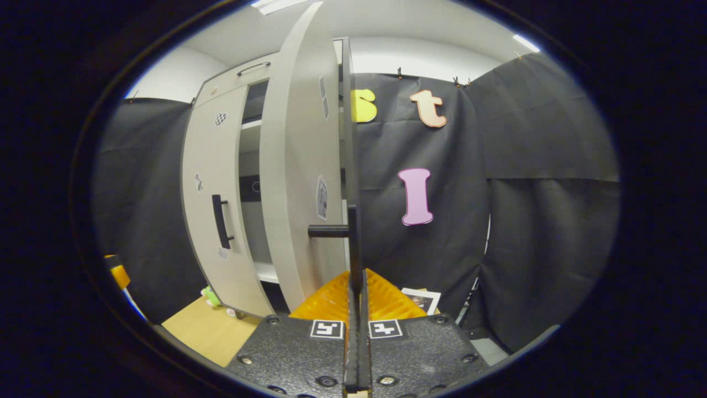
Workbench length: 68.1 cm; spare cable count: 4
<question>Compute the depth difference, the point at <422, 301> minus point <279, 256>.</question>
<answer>Approximately 41.7 centimeters.</answer>
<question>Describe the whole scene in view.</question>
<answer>A pale cabinet with black handles stands on the left with one door open, seen through a round fisheye view. Black cloth hangs around the area, with colourful letter shapes attached to it. At the bottom is a black gripper with orange fingers and two black-and-white markers.</answer>
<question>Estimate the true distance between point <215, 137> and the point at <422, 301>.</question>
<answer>Approximately 89.7 centimeters.</answer>
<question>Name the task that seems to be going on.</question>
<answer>Opening or closing a cabinet door</answer>
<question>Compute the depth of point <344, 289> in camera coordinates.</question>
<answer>Approximately 10.8 centimeters.</answer>
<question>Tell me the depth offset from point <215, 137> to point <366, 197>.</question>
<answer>Approximately 57.0 centimeters.</answer>
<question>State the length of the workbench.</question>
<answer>68.1 cm</answer>
